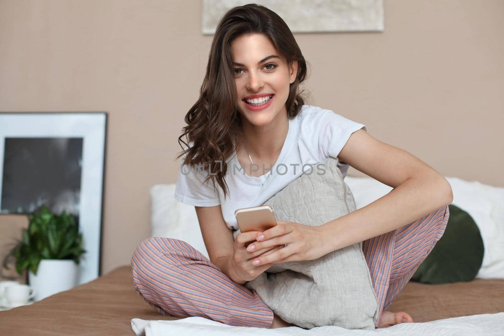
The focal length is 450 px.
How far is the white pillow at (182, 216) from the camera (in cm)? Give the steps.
Opposite edges: (151, 187), (207, 257)
Physical span ~ 41.1 cm
Span in pixels = sqrt((207 - 151)**2 + (257 - 187)**2) = 90 px
Distance = focal length * physical span / span in pixels = 450 * 41.1 / 90 = 205.5 cm
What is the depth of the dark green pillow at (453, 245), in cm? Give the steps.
Opposite edges: (460, 208), (421, 283)
Physical span ~ 32.8 cm
Span in pixels = sqrt((460 - 421)**2 + (283 - 208)**2) = 85 px
Distance = focal length * physical span / span in pixels = 450 * 32.8 / 85 = 173.6 cm
